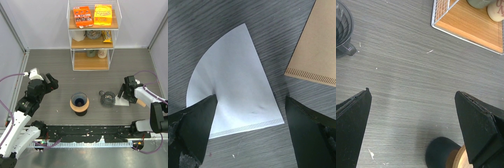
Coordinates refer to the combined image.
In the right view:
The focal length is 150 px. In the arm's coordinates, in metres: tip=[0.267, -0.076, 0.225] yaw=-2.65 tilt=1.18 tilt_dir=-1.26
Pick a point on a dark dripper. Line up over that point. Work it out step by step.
Dark dripper: at (445, 154)
Going straight down, the gripper lands at: (376, 108)
Gap right in the image ≈ 0.139 m
Gap up in the image ≈ -0.096 m
Image right, in the arm's axes = (cos(yaw), sin(yaw)) = (cos(-2.65), sin(-2.65)) = (-0.882, -0.472)
Image up, in the arm's axes = (-sin(yaw), cos(yaw)) = (0.472, -0.882)
Move = gap right × image right + gap up × image up = 0.139 × (-0.882, -0.472) + (-0.096) × (0.472, -0.882) = (-0.168, 0.019) m
New position = tip + move = (0.267, -0.076) + (-0.168, 0.019) = (0.099, -0.057) m
Length of the move = √((-0.168)² + 0.019²) = 0.169 m
Lined up before moving (within 0.02 m)? 0.169 ≥ 0.02, so no
